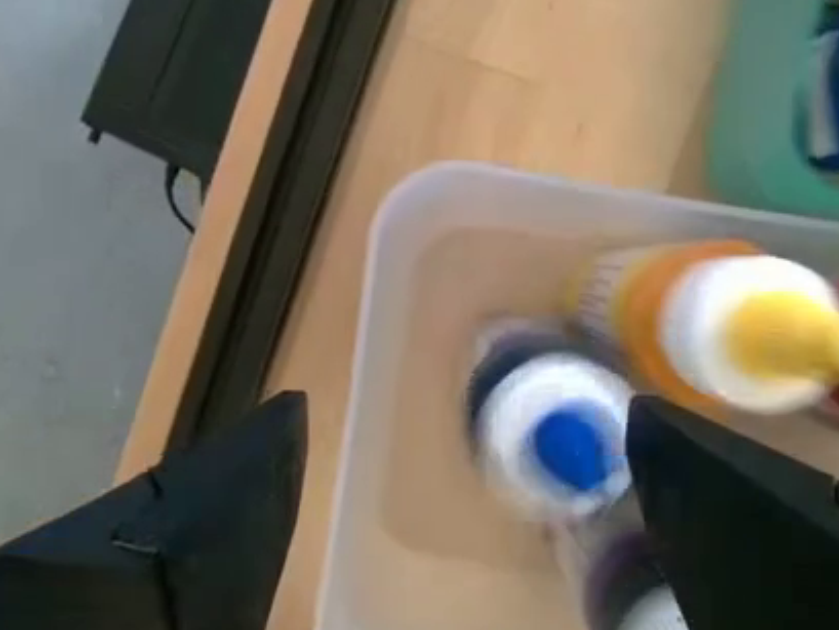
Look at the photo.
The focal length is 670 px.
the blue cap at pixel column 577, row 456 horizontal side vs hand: right
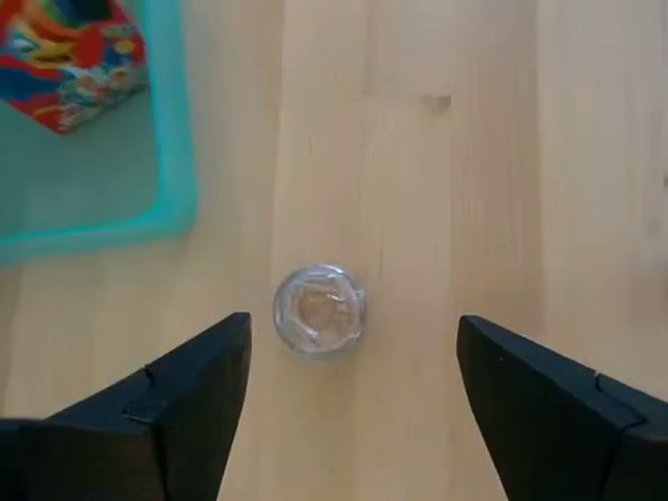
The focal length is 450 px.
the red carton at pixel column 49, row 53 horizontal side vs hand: left
